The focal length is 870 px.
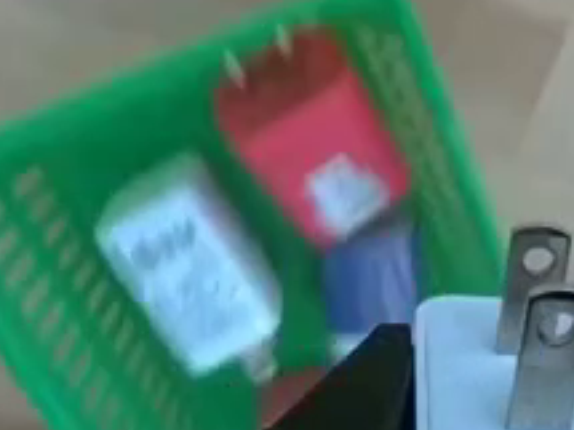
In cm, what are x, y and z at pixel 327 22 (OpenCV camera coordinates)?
(1.0, -4.4, 20.3)

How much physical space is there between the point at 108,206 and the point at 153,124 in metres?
0.03

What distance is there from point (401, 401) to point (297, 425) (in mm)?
12

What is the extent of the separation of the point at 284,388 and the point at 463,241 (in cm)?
7.5

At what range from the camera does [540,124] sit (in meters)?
0.25

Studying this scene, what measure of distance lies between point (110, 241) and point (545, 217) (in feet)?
0.42

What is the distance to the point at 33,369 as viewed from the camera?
0.679 ft

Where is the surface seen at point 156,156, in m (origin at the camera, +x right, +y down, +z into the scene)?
(-0.034, -0.016, 0.248)

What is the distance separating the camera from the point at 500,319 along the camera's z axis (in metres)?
0.09

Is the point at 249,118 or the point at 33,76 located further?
the point at 33,76

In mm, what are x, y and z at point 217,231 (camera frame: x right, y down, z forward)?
(-16, 4, 219)

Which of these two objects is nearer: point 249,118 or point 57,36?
point 249,118

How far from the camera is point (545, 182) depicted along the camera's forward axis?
0.839ft

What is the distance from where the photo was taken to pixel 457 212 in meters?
0.22

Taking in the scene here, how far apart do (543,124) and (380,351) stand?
17.3 centimetres

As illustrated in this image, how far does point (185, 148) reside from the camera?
247 millimetres

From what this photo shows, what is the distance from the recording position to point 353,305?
0.23 metres

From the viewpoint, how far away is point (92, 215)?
25.4 centimetres

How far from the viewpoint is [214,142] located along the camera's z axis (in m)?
0.25

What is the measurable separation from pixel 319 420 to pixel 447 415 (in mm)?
14
